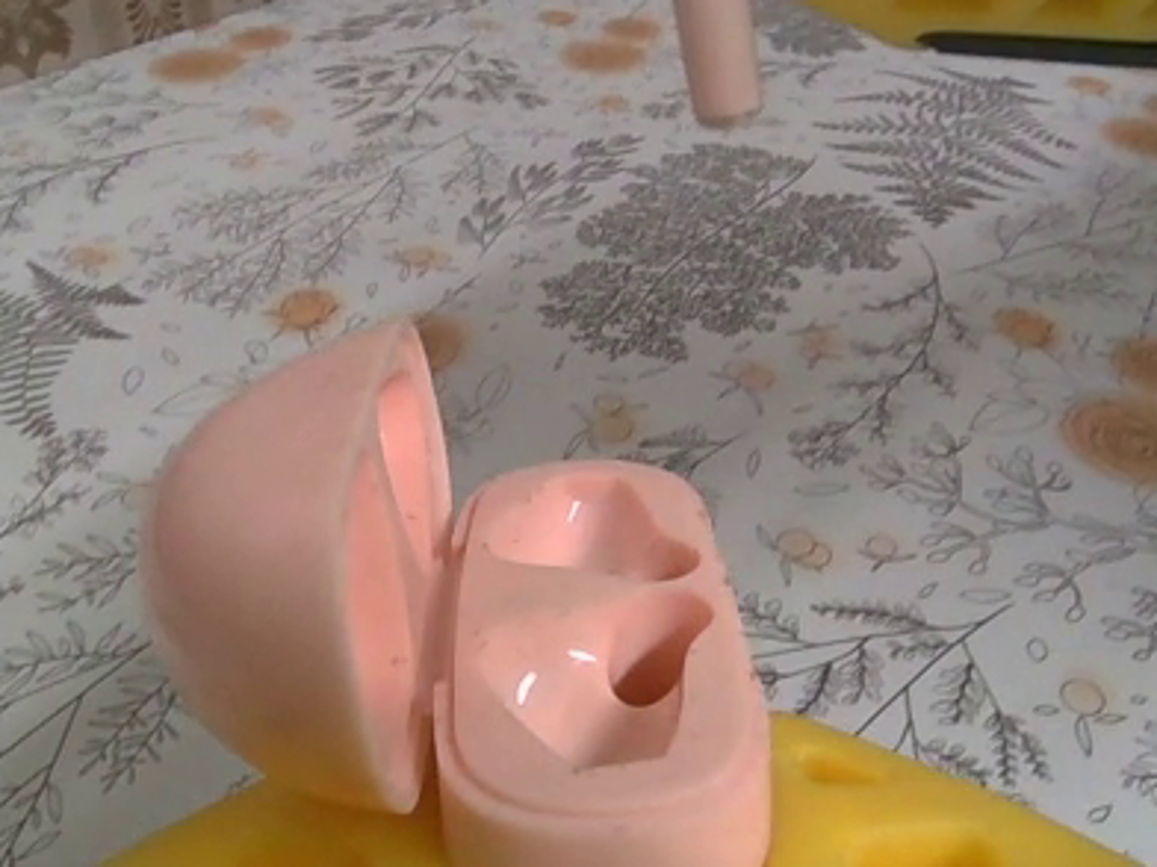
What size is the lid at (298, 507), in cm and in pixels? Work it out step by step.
True span ≈ 2.8 cm
Endpoints: (287, 784), (305, 357)
Span in the image = √((305 - 287)² + (784 - 357)²) = 427 px
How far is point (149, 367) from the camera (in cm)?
32.5
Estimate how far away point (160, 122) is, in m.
0.460
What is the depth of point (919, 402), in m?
0.322
